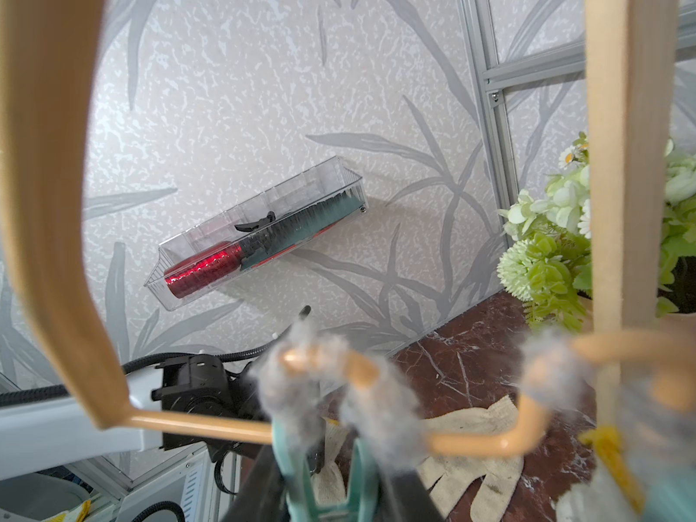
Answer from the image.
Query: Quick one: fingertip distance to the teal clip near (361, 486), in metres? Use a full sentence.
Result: Distance from the claw tips to the teal clip near (361, 486) is estimated at 0.024 m.
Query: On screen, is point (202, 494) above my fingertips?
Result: No.
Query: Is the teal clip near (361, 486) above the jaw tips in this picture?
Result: No.
